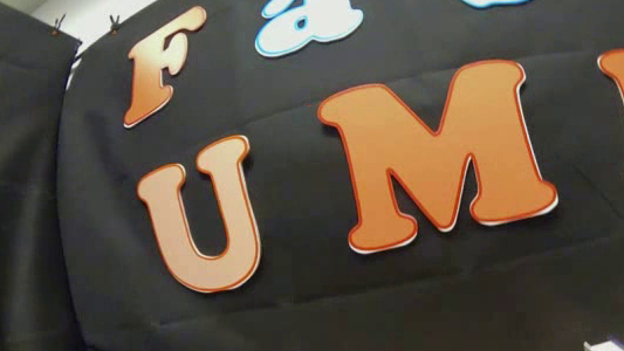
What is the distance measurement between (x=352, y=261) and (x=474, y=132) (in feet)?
1.105

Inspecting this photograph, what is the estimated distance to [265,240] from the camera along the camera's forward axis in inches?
27.95

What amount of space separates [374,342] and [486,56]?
64.2 centimetres

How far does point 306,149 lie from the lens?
706mm

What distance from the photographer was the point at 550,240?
1.771ft

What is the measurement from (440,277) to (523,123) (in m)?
0.347

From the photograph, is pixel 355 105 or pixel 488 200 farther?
pixel 355 105

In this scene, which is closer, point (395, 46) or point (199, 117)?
point (395, 46)

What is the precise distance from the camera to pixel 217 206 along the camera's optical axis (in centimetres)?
76.2

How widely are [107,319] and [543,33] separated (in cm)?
123.5

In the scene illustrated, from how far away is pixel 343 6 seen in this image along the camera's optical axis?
0.735 metres

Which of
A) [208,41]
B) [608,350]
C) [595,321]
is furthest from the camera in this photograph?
[208,41]

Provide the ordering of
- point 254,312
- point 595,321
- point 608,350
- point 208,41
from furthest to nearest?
point 208,41 > point 254,312 > point 595,321 > point 608,350

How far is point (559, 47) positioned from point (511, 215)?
37.4 cm

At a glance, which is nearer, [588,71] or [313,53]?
[588,71]

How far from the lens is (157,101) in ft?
2.838

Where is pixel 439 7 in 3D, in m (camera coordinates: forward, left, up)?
(0.654, -0.223, 0.392)

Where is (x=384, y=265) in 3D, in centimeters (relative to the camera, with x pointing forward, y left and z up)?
(63.2, -12.5, -17.8)

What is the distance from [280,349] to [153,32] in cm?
96.8

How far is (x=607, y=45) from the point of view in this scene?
49.2cm

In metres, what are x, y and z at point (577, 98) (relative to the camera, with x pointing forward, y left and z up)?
(0.537, -0.455, 0.180)

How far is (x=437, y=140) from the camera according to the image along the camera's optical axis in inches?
24.18

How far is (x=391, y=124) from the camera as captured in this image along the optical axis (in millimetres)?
644
